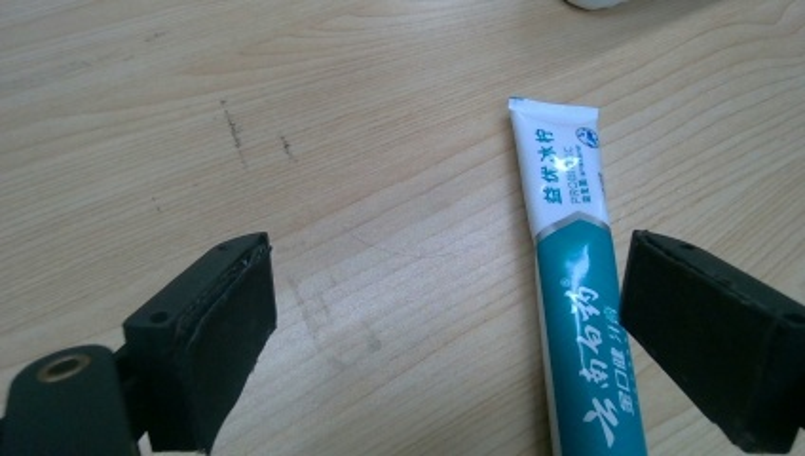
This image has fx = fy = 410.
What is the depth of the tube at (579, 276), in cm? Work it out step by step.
True span ≈ 3.2 cm
Edges: (536, 283), (617, 271)
Apparent span = √((617 − 536)² + (283 − 271)²) = 82 px
Distance = focal length × true span ÷ apparent span = 410 × 3.2 ÷ 82 = 16.0 cm
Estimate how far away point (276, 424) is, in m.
0.155
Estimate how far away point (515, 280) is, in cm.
17.9
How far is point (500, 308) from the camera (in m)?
0.174
